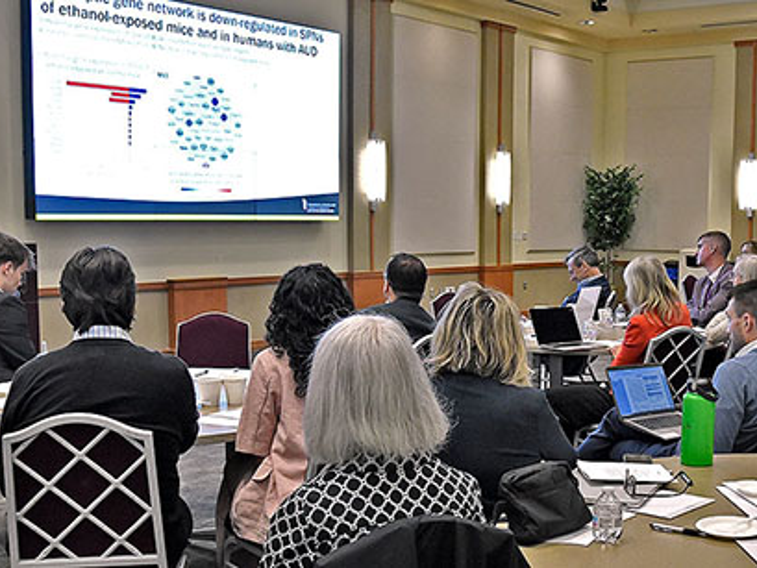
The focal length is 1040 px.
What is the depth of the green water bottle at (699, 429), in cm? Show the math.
Endpoints: (699, 394), (695, 467)
Real span ≈ 21.5 cm
Span in the image = √((699 - 695)² + (467 - 394)²) = 73 px
Distance = focal length · real span / span in the image = 1040 · 21.5 / 73 = 306.3 cm
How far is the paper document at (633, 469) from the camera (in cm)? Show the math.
Endpoints: (579, 471), (671, 473)
Real span ≈ 25.7 cm
Span in the image = √((671 - 579)² + (473 - 471)²) = 92 px
Distance = focal length · real span / span in the image = 1040 · 25.7 / 92 = 290.5 cm
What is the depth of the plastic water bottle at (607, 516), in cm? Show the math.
Endpoints: (607, 488), (607, 544)
Real span ≈ 12.7 cm
Span in the image = 544 - 488 = 56 px
Distance = focal length · real span / span in the image = 1040 · 12.7 / 56 = 235.9 cm
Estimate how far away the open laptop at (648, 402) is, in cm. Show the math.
Endpoints: (653, 364), (654, 438)
Real span ≈ 28.1 cm
Span in the image = √((654 - 653)² + (438 - 364)²) = 74 px
Distance = focal length · real span / span in the image = 1040 · 28.1 / 74 = 394.9 cm
